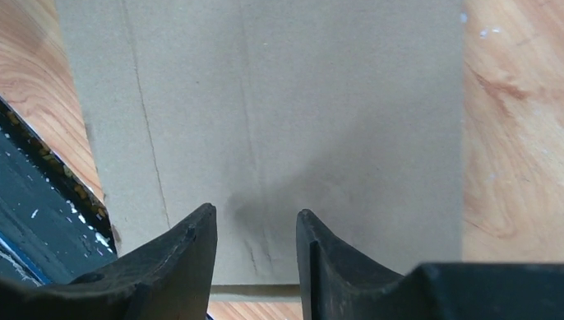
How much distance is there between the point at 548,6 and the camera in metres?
0.150

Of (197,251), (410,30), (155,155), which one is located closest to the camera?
(197,251)

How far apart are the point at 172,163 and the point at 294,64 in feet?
0.230

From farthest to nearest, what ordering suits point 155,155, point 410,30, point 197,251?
1. point 155,155
2. point 410,30
3. point 197,251

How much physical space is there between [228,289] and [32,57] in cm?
17.3

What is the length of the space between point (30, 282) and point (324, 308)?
0.260m

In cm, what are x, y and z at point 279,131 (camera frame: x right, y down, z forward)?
(-0.1, -1.2, 15.2)

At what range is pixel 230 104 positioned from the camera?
15.2cm

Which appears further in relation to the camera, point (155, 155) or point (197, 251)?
point (155, 155)

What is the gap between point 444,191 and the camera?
14.7cm

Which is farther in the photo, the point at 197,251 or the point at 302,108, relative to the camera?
the point at 302,108

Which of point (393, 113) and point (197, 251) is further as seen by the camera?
point (393, 113)

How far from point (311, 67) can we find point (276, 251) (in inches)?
3.32

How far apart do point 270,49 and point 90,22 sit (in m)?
0.079

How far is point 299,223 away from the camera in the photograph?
0.422 feet

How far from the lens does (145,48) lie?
0.150 m

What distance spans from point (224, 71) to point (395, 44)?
0.228 feet

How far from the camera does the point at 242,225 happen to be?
16.4 centimetres

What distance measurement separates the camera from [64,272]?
233mm

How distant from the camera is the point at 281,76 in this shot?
0.484ft

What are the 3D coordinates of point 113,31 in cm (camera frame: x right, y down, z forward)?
(-7.3, -5.5, 15.0)

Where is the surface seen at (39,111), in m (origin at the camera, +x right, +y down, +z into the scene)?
(-0.146, -0.029, 0.207)

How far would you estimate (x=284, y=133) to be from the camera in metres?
0.152
